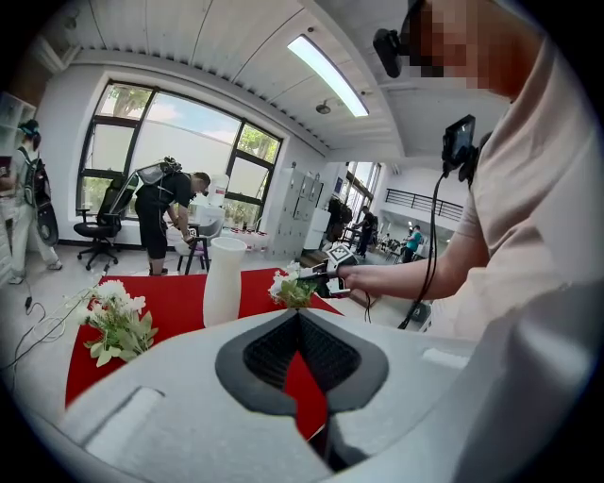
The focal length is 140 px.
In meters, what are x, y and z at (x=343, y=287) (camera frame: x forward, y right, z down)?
(0.398, 0.135, 0.142)

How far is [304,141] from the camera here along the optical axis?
2.865 m

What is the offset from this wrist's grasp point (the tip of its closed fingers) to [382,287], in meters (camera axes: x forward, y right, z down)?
(0.247, 0.230, 0.082)

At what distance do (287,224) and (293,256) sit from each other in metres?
0.820

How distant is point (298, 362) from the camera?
290mm

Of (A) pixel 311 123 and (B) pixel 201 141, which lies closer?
(B) pixel 201 141

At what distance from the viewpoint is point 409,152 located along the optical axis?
203.9 cm

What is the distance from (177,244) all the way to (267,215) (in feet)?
6.257

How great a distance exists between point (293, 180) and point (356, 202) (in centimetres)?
292.1

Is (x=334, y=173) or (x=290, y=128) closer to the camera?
(x=290, y=128)

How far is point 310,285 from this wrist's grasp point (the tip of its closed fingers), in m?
0.363

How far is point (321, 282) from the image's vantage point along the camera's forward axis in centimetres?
44.9

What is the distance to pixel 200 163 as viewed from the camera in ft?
6.822

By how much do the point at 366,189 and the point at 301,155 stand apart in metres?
2.788

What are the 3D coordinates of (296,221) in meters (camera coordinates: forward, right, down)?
(2.983, -0.028, -0.380)

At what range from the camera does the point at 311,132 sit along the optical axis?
9.159 ft

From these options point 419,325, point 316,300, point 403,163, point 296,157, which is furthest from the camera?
point 296,157

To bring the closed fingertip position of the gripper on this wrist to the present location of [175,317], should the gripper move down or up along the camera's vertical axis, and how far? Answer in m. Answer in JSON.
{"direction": "down", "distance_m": 0.161}

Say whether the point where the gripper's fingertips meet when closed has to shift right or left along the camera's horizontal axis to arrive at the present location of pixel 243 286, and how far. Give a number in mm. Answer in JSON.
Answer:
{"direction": "left", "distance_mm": 233}

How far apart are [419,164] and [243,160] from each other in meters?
3.432

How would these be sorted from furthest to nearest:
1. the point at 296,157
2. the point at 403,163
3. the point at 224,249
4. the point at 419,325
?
the point at 296,157 → the point at 403,163 → the point at 419,325 → the point at 224,249

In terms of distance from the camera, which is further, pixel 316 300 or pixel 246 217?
pixel 246 217

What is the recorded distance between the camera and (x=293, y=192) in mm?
2673

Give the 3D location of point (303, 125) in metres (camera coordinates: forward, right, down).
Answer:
(2.590, 0.114, -2.431)

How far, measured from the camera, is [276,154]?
2873mm

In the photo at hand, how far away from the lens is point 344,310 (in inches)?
75.76

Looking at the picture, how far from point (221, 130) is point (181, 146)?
768mm
